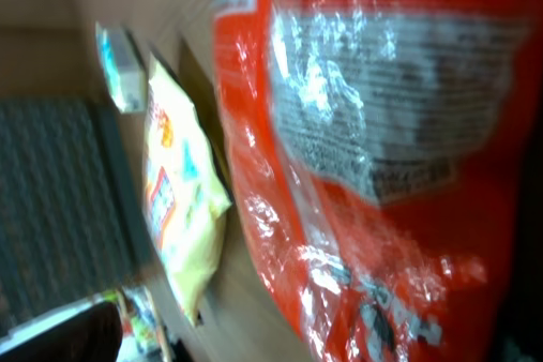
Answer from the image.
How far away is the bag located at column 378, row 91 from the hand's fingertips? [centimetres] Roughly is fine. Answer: 7 cm
